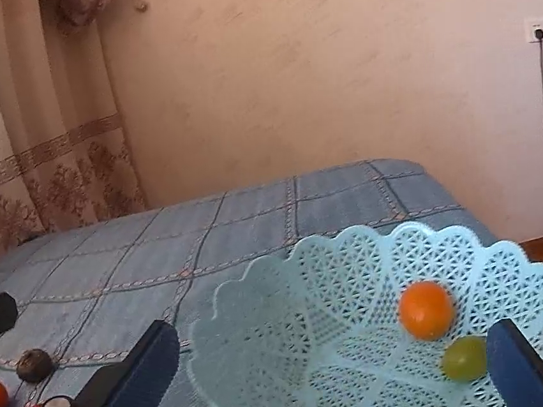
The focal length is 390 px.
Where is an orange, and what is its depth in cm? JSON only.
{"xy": [423, 311], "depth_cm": 24.4}
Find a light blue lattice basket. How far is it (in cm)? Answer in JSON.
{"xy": [306, 366], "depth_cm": 24.9}
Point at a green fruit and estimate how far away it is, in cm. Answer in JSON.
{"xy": [462, 363], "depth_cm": 20.2}
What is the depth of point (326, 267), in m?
0.302
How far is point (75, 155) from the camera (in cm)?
88.8
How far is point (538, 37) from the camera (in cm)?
116.9
